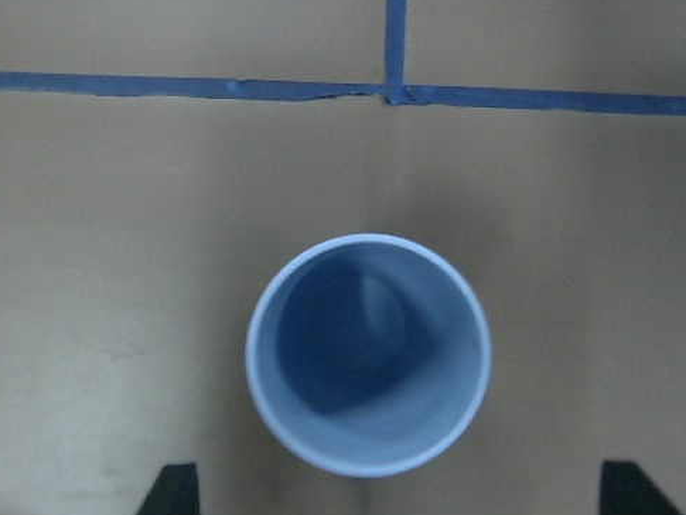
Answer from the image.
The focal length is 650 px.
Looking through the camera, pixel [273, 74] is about 0.314 m away.
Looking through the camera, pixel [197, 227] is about 0.314 m away.
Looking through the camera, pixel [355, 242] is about 0.209 m away.
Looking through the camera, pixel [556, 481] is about 0.319 m away.
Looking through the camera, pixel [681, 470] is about 0.321 m away.
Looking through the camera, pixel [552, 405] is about 0.319 m away.
